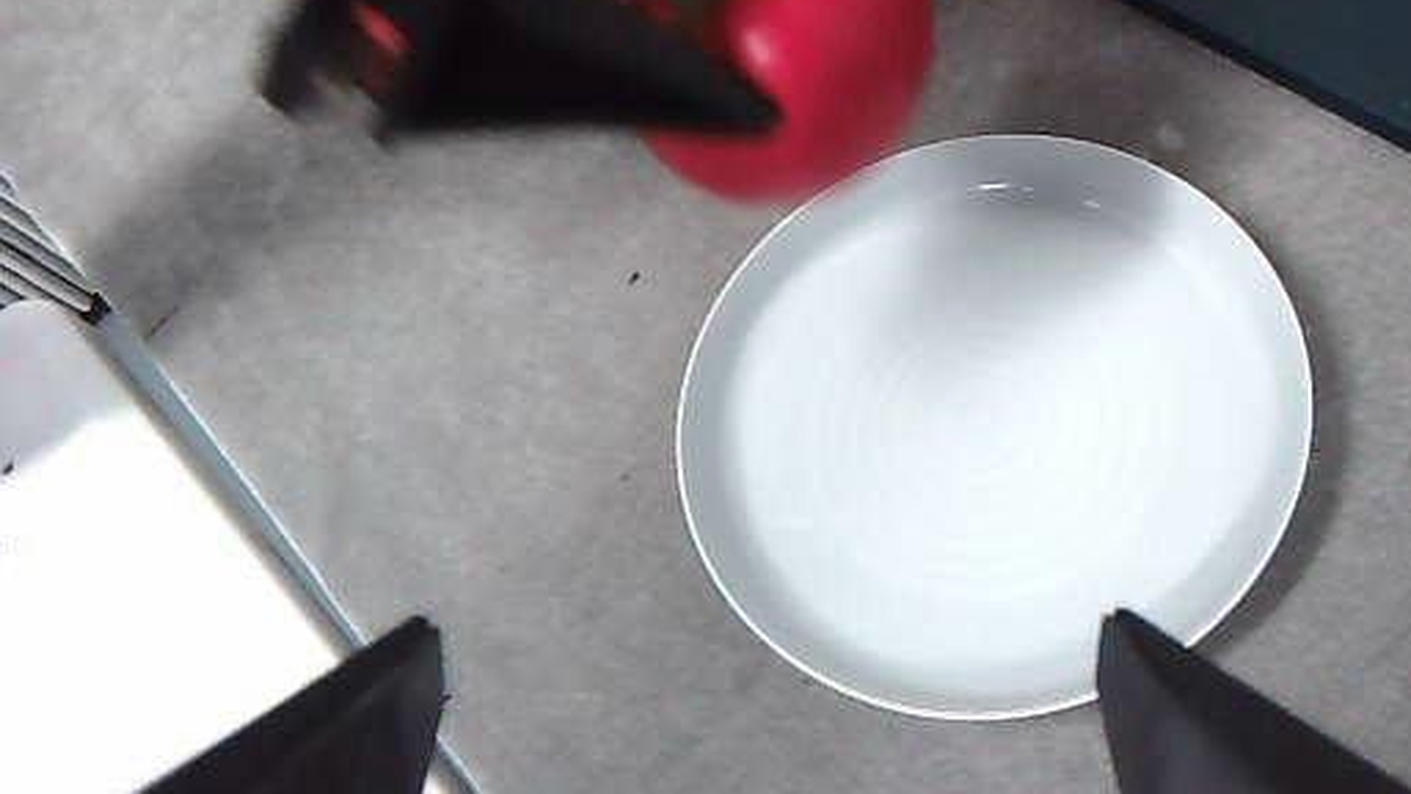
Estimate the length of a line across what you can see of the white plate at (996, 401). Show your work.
Real span ≈ 18.6 cm
Edge pixels: (714, 580), (1271, 272)
Apparent span = √((1271 − 714)² + (580 − 272)²) = 636 px
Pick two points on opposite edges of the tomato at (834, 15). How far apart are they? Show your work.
Real span ≈ 5.1 cm
Edge pixels: (687, 23), (929, 11)
Apparent span = √((929 − 687)² + (23 − 11)²) = 242 px
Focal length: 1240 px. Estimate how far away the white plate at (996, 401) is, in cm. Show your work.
Distance = focal length × real span ÷ apparent span = 1240 × 18.6 ÷ 636 = 36.3 cm
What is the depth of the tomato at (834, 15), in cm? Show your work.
Distance = focal length × real span ÷ apparent span = 1240 × 5.1 ÷ 242 = 26.1 cm
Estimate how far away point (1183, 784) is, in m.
0.10
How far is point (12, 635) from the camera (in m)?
0.47
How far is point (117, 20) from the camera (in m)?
0.62
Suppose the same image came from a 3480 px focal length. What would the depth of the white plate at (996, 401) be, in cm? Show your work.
Distance = focal length × real span ÷ apparent span = 3480 × 18.6 ÷ 636 = 101.8 cm
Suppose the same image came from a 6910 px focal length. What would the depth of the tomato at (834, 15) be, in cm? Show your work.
Distance = focal length × real span ÷ apparent span = 6910 × 5.1 ÷ 242 = 145.6 cm
